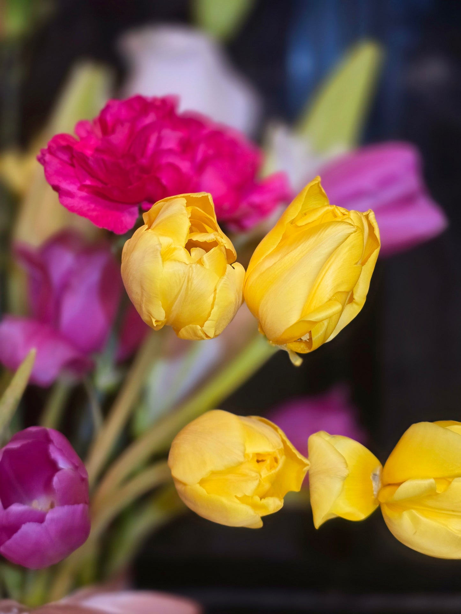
Operator: From this vantage point, how far off is the tulip petal seen at (364,275)?
A: 30.7 inches
B: 4.8 inches
C: 8.9 inches
D: 16.5 inches
Robot: C: 8.9 inches
Operator: From this vantage point, how far off is the yellow tulip seen at (311,271)?
A: 3.0 inches
B: 4.3 inches
C: 6.2 inches
D: 8.8 inches
Robot: D: 8.8 inches
Operator: From this vantage point, how far off is the purple tulip seen at (386,193)?
A: 12.8 inches
B: 7.4 inches
C: 4.3 inches
D: 22.0 inches
Robot: A: 12.8 inches
Operator: From this vantage point, how far off is pixel (238,509)?
A: 4.2 inches
B: 8.7 inches
Robot: B: 8.7 inches
Operator: From this vantage point, how far off is the pink carnation?
A: 9.7 inches
B: 67.6 inches
C: 18.5 inches
D: 35.4 inches
Robot: A: 9.7 inches
Operator: From this vantage point, how far off is the green stem seen at (188,411)?
A: 25.6 inches
B: 11.8 inches
Robot: B: 11.8 inches
Operator: Quick check: how far is the green stem seen at (188,411) from the pink carnation seen at (158,166)?
A: 7.8 inches
B: 3.6 inches
Robot: B: 3.6 inches
